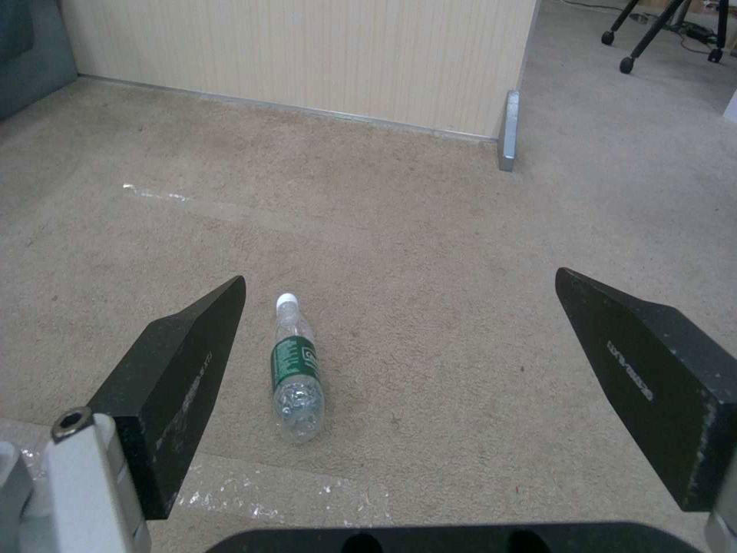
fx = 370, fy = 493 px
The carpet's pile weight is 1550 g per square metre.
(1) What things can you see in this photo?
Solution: Plastic bottle, carpet, clear tape, partition panel, black gripper fingers, black legs on casters
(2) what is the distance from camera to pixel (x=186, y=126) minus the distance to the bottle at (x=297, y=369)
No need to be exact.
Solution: About 20 inches further away.
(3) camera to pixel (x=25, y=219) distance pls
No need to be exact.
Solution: It's roughly 26 inches from the lens.
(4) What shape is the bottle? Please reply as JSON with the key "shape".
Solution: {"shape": "cylindrical"}
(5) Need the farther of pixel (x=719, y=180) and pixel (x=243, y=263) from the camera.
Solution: Pixel (x=719, y=180) is more distant.
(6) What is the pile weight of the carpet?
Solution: 1550 g per square metre
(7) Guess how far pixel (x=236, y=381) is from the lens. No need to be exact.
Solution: I'd say 20 inches.
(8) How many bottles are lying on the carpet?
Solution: There is one bottle on the carpet.
